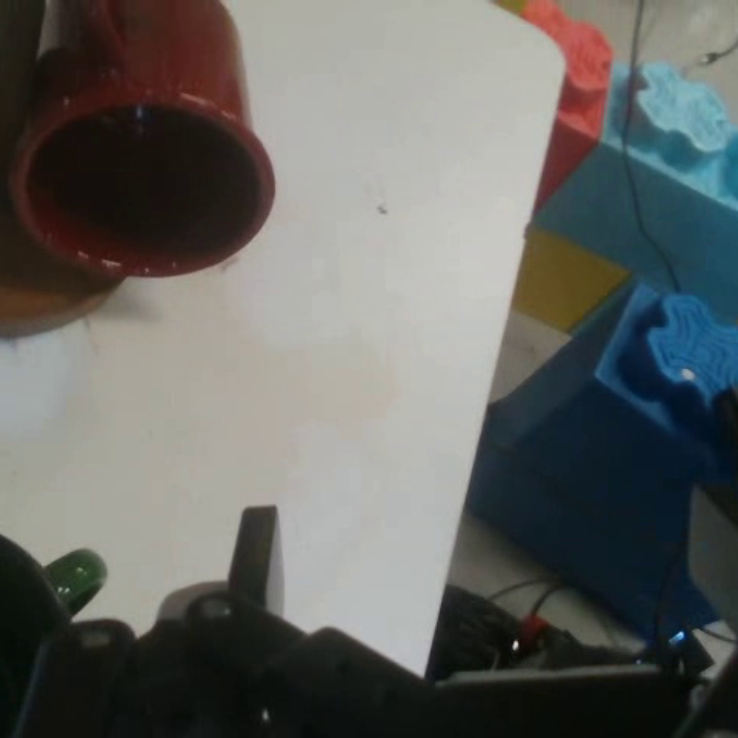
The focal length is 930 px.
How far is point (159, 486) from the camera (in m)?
0.393
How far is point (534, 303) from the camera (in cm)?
125.7
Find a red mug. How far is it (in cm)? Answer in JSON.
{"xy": [143, 176], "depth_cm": 43.5}
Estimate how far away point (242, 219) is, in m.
0.389
